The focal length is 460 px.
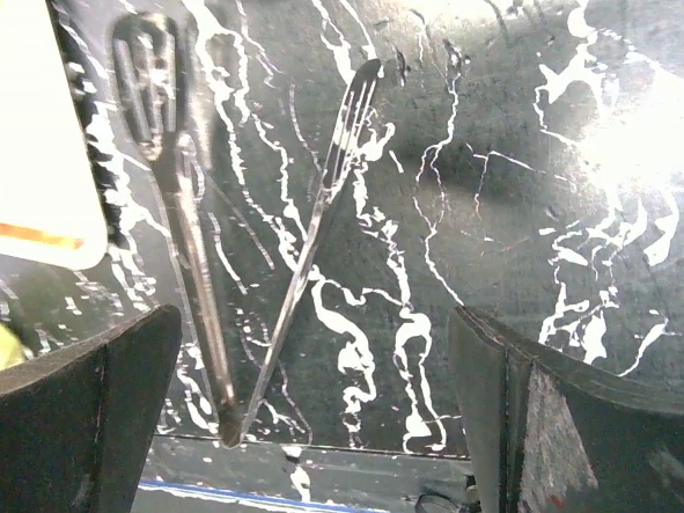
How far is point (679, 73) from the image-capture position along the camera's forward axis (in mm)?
163

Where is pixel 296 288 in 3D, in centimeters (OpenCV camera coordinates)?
(-2.6, 1.9, 26.4)

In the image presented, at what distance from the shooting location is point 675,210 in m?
0.18

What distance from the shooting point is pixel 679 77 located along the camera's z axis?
164 millimetres

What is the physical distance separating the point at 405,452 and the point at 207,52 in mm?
263

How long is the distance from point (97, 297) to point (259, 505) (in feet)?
0.72

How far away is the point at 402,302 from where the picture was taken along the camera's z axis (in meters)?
0.24

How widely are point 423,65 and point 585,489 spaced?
165mm

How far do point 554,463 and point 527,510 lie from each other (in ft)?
0.06

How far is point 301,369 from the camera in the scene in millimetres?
294

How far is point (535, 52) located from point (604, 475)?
15.8 centimetres

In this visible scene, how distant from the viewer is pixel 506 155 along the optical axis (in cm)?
19.5

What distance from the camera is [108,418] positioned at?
3.85 inches

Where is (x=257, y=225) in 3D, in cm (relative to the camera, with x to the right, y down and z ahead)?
(-4.7, -1.7, 25.3)

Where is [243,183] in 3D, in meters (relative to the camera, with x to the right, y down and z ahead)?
(-0.053, -0.039, 0.244)

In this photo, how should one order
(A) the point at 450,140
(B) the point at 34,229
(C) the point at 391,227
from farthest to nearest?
1. (B) the point at 34,229
2. (C) the point at 391,227
3. (A) the point at 450,140

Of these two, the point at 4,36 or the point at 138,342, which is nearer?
the point at 138,342

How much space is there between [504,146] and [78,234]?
0.27m

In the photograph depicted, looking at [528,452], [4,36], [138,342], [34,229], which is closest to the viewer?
[528,452]

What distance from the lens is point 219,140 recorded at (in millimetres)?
236

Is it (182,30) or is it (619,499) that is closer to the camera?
(619,499)

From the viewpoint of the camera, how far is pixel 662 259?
19.3 cm

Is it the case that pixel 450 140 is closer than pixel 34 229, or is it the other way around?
pixel 450 140
